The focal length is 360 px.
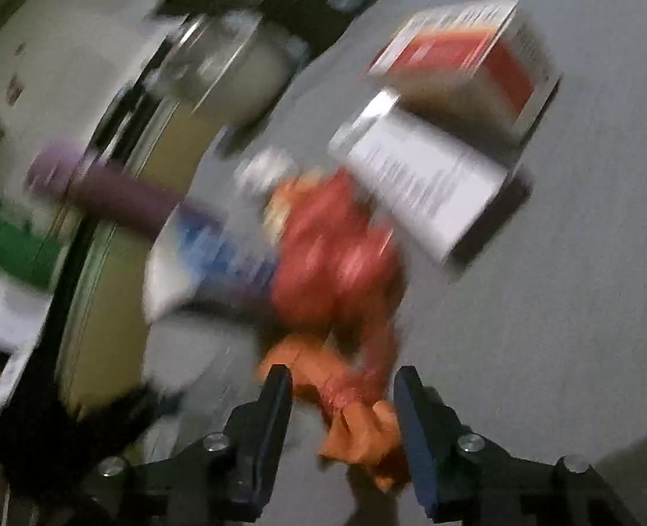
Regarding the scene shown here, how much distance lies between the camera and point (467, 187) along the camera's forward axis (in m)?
0.134

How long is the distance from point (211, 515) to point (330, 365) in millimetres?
88

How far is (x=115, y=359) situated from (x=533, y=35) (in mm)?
730

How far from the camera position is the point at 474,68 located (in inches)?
4.55

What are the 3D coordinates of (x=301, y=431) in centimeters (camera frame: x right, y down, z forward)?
(-1.2, 8.8, 17.3)

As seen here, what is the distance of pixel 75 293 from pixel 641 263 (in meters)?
0.721

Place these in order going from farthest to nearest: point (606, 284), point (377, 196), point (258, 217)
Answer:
1. point (258, 217)
2. point (377, 196)
3. point (606, 284)

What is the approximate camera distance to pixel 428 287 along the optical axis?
0.149 metres

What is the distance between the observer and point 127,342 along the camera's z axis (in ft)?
1.959

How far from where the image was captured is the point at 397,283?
0.536 feet

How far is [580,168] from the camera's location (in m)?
0.110

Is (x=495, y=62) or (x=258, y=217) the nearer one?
(x=495, y=62)

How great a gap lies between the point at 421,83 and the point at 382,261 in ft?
0.276

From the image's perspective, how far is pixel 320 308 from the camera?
0.149m

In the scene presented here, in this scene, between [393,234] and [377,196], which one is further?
[377,196]

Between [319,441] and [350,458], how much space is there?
5.4 cm

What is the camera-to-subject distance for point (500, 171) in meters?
0.125

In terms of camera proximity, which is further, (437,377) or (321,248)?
(321,248)

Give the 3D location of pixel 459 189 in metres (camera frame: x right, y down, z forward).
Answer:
(0.055, -0.030, 0.137)

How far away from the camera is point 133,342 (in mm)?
605

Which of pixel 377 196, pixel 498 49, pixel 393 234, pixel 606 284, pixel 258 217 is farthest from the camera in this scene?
pixel 258 217

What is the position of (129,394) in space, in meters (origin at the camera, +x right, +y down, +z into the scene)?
(-0.151, 0.099, 0.233)

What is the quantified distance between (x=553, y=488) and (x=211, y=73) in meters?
0.475
